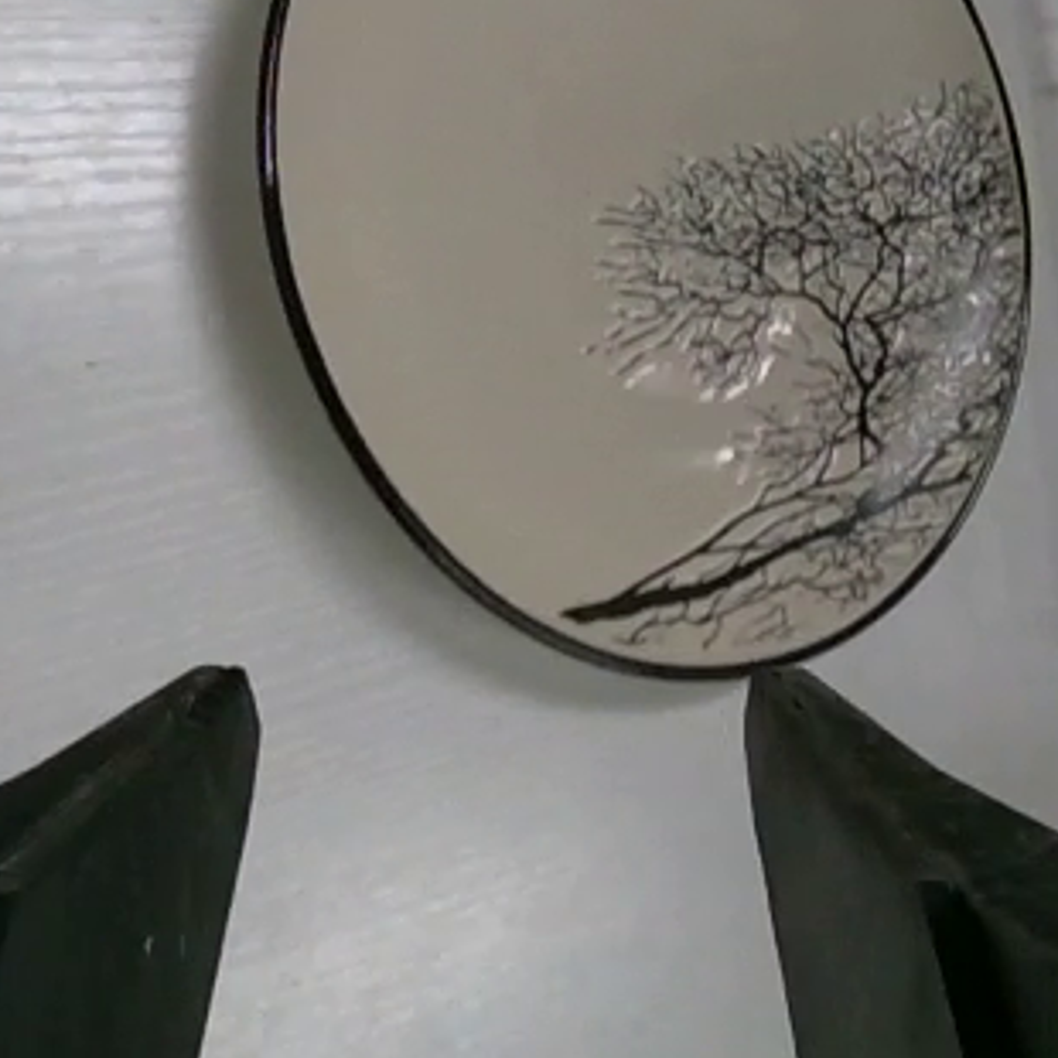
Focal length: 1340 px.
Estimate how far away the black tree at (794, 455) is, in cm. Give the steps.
Actual span ≈ 12.9 cm
Edges: (775, 640), (827, 138)
Span in the image = √((827 − 775)² + (640 − 138)²) = 505 px
Depth = focal length × actual span / span in the image = 1340 × 12.9 / 505 = 34.2 cm
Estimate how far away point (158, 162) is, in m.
0.254
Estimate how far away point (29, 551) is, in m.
0.239
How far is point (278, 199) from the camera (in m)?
0.246
